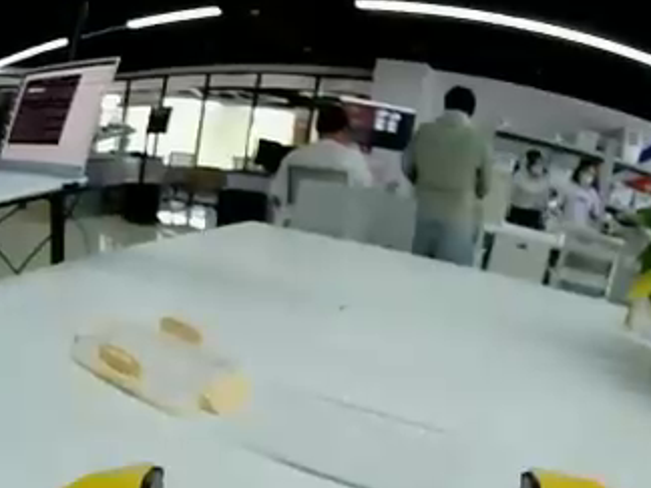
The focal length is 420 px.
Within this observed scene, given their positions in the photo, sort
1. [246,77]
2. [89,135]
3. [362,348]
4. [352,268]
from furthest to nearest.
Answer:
1. [246,77]
2. [352,268]
3. [89,135]
4. [362,348]

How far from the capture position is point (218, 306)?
1.987 feet

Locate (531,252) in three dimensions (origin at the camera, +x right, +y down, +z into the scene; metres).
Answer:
(1.503, 0.032, 2.862)

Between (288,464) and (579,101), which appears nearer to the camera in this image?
(288,464)

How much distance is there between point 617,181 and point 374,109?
3.52 metres

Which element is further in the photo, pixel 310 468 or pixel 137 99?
pixel 137 99

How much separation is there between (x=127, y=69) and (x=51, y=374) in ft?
21.76

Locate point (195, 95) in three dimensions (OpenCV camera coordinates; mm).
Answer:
(-1821, -2137, 5595)

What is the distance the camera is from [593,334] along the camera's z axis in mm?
719

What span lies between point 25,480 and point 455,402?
1.346 feet

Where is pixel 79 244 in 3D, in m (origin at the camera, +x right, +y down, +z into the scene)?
(-2.413, -0.054, 3.690)

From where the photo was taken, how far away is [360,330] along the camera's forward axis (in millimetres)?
587

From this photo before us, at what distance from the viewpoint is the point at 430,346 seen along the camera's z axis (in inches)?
22.27

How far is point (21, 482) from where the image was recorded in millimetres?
203

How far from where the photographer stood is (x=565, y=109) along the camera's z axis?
4.77 m

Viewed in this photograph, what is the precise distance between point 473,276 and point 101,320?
2.985 feet

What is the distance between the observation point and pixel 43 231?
3837 millimetres

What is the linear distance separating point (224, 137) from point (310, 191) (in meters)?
4.43

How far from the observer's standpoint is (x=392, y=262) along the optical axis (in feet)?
3.57

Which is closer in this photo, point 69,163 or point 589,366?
point 589,366

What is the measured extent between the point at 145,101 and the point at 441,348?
20.332 ft

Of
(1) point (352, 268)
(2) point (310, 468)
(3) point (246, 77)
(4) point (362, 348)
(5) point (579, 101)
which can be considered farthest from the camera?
(3) point (246, 77)

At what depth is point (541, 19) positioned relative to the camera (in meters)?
3.26
